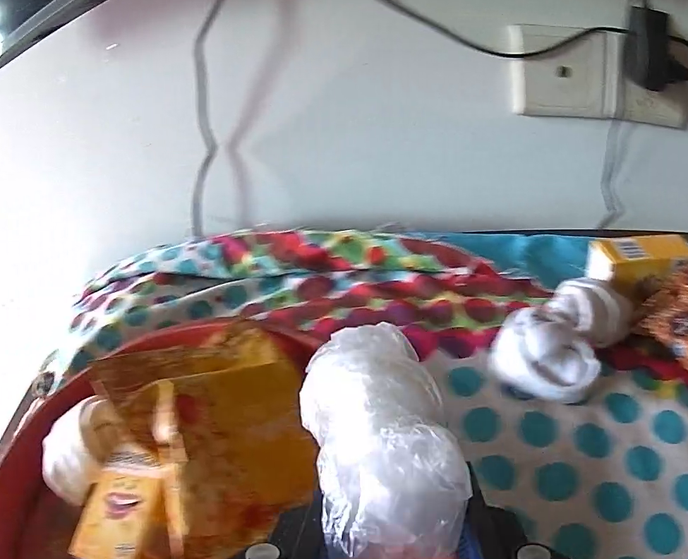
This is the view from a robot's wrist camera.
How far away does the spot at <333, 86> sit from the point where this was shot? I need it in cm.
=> 35.9 centimetres
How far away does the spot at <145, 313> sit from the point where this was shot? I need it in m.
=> 0.359 metres
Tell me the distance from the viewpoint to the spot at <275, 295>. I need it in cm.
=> 38.1 centimetres
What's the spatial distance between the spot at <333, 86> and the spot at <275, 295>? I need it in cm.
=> 19.3 centimetres
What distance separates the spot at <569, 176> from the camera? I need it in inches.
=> 14.5 inches
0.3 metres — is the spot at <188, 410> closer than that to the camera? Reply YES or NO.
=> YES
